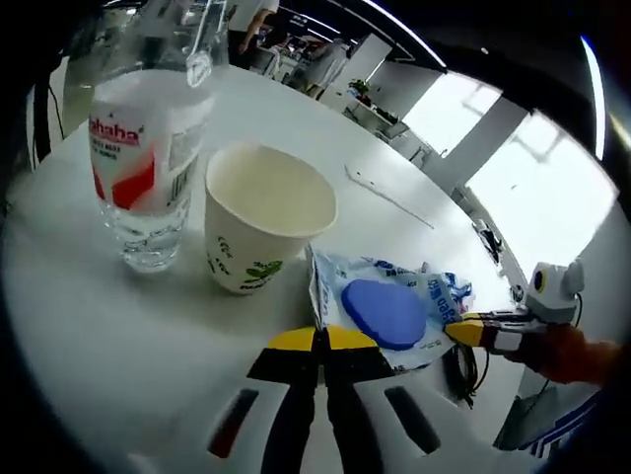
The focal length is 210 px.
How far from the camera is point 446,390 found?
16.9 cm

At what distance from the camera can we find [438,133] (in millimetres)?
2988

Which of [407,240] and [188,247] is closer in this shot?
[188,247]

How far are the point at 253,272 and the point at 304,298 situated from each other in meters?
0.071

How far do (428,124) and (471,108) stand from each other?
3.266ft

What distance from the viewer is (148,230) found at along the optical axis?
74 mm

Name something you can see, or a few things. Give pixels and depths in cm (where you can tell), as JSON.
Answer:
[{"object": "paper cup", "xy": [266, 217], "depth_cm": 13.5}, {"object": "black cable", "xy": [465, 367]}, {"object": "clear plastic packet", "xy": [389, 311]}, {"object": "water bottle", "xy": [148, 138]}, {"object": "white round table", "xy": [118, 326]}]

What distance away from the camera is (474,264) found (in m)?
0.570

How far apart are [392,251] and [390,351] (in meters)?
0.157

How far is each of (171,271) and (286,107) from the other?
0.499 meters

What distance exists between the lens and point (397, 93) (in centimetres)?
401.7

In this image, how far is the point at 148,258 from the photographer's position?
0.297 feet

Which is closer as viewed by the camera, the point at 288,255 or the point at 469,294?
the point at 288,255

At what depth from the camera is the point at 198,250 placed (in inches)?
5.31

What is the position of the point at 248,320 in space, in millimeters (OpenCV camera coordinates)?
(-49, 57, 126)

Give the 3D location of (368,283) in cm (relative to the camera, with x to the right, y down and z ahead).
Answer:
(4.3, 4.5, 18.9)

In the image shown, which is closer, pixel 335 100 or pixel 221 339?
pixel 221 339

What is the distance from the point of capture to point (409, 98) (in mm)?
3673
